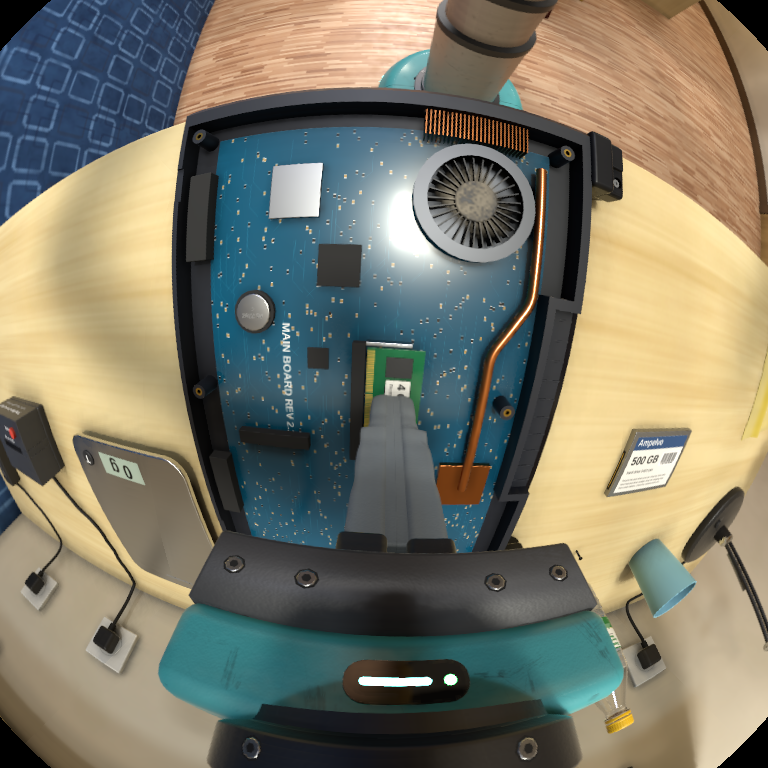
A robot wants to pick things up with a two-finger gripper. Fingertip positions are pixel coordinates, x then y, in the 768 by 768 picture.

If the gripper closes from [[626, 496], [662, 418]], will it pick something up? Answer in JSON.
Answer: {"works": true}

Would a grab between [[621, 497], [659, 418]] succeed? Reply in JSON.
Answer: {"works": true}

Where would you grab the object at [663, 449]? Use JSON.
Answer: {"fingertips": [[632, 496], [668, 418]]}

